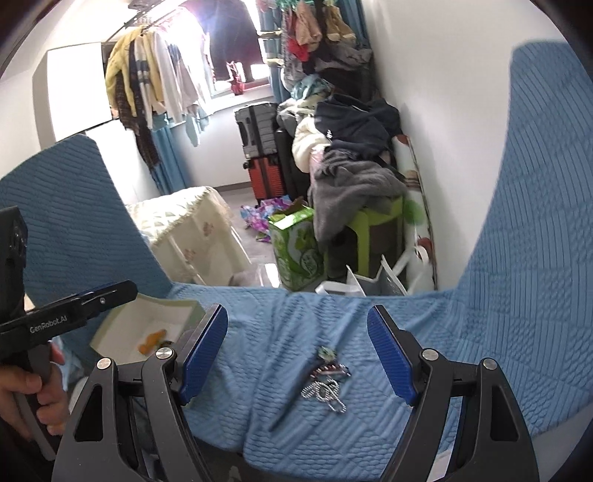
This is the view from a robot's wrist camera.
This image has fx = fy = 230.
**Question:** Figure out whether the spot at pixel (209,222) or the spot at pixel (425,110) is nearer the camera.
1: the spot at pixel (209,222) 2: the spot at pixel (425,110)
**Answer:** 2: the spot at pixel (425,110)

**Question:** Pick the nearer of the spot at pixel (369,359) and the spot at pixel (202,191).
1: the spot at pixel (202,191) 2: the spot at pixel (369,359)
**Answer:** 2: the spot at pixel (369,359)

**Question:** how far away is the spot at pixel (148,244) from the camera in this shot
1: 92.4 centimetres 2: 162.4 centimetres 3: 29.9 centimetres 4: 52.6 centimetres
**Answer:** 4: 52.6 centimetres

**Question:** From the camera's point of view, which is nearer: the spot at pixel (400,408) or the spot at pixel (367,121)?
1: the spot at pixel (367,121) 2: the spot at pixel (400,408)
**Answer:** 2: the spot at pixel (400,408)

